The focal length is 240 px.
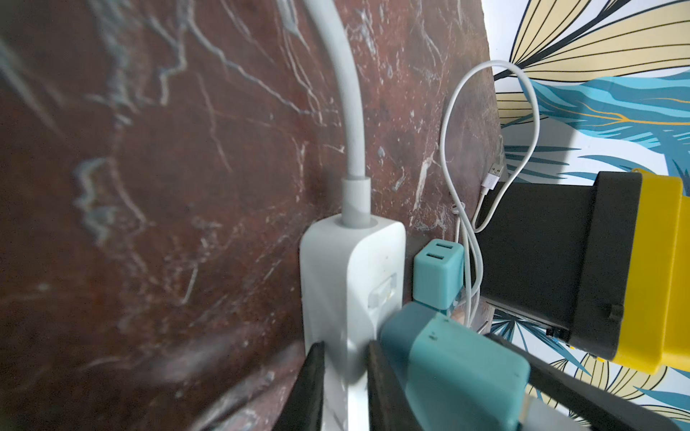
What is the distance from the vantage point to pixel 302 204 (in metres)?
0.091

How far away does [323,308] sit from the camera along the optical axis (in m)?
0.087

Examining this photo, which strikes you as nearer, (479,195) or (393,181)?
(393,181)

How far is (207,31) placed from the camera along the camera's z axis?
0.196 ft

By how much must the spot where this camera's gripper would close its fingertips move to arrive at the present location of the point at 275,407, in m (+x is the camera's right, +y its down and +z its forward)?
(-0.028, 0.022, 0.002)

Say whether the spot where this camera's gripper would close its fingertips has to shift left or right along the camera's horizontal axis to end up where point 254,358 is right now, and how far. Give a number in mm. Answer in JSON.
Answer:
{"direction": "left", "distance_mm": 32}

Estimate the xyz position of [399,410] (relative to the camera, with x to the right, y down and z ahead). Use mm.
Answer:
(14, 47, 62)

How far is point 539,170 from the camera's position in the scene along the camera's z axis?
0.483 metres

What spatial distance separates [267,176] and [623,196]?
33.3 cm

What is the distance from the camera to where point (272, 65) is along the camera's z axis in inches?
2.90

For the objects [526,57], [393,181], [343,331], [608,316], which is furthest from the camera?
[526,57]

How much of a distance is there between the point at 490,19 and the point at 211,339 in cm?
34.6

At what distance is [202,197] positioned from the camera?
0.065 metres

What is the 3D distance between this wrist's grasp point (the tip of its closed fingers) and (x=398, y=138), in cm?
10.4

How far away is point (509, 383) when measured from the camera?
73 millimetres

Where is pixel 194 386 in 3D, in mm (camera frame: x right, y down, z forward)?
(-44, 48, 71)

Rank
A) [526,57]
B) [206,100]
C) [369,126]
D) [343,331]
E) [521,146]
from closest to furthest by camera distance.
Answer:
[206,100]
[343,331]
[369,126]
[526,57]
[521,146]

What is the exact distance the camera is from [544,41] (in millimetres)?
257

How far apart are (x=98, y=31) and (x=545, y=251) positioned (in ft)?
1.143

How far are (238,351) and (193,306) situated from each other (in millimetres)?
24

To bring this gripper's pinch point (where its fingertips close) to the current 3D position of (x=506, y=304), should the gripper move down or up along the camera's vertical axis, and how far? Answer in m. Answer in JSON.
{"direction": "down", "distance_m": 0.044}

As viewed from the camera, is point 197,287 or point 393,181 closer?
point 197,287

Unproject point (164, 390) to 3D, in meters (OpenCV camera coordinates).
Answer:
(-0.049, 0.045, 0.065)

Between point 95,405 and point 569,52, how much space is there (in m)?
0.417

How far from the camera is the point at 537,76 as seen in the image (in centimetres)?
29.7

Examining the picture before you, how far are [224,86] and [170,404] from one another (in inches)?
3.28

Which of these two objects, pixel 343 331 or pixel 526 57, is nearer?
pixel 343 331
